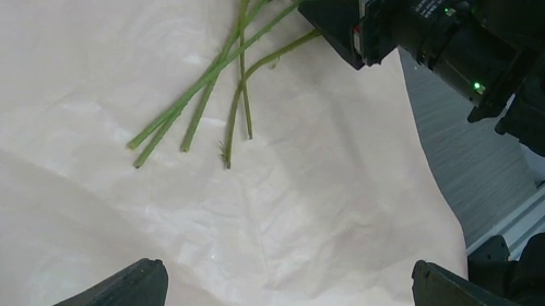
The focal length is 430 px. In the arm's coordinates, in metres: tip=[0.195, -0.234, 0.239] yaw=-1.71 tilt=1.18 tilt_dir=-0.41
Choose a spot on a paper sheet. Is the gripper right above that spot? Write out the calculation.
Paper sheet: at (291, 251)
Going straight down, the gripper lands at: (135, 294)
Offset right in the picture: about 0.141 m
Offset up in the picture: about 0.044 m
Picture right, in the arm's axes = (cos(yaw), sin(yaw)) = (cos(-1.71), sin(-1.71)) = (-0.139, -0.990)
Picture up, in the arm's axes = (-sin(yaw), cos(yaw)) = (0.990, -0.139)
Move = offset right * picture right + offset up * picture up = 0.141 * (-0.139, -0.990) + 0.044 * (0.990, -0.139) = (0.024, -0.146) m
New position = tip + move = (0.195, -0.234) + (0.024, -0.146) = (0.219, -0.380) m
Distance to move = sqrt(0.024^2 + (-0.146)^2) = 0.148 m
Lined up (within 0.02 m)? 0.148 >= 0.02, so no
